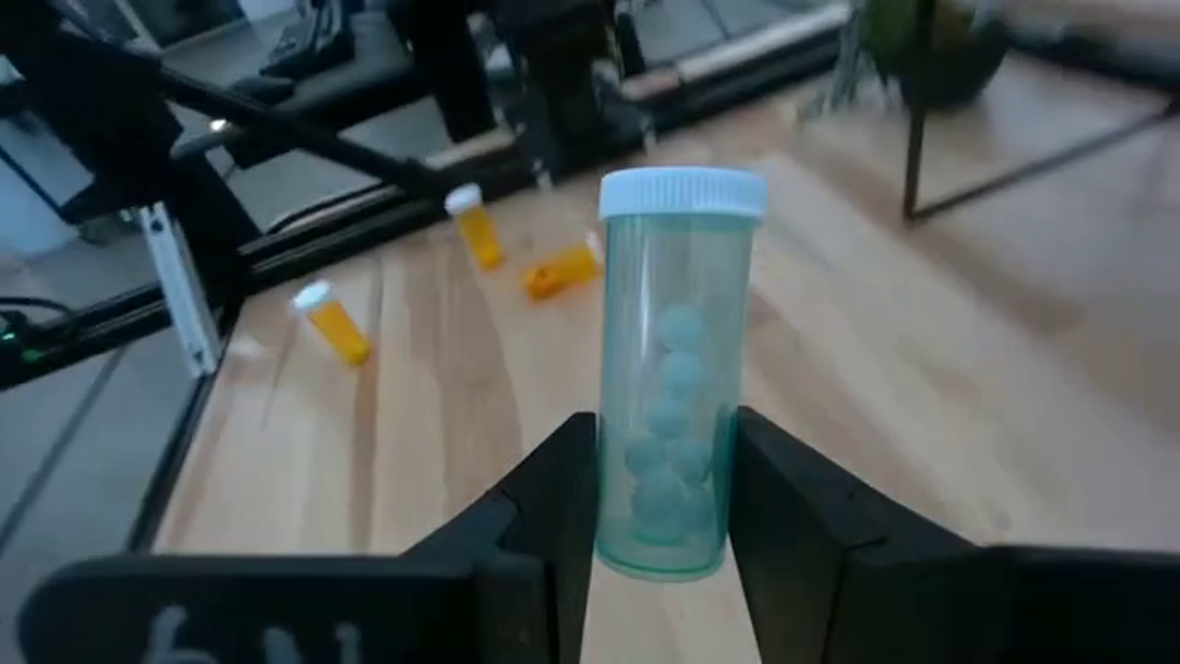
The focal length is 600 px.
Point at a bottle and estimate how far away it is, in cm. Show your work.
Position in the image: (683, 214)
Edge pixels: (678, 580), (683, 169)
Span in pixels = sqrt((683 - 678)^2 + (580 - 169)^2) = 411 px
Real span ≈ 6.3 cm
Depth = focal length * real span / span in pixels = 600 * 6.3 / 411 = 9.2 cm
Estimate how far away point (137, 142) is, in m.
0.484
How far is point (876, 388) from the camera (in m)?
0.300
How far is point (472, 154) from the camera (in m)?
0.661
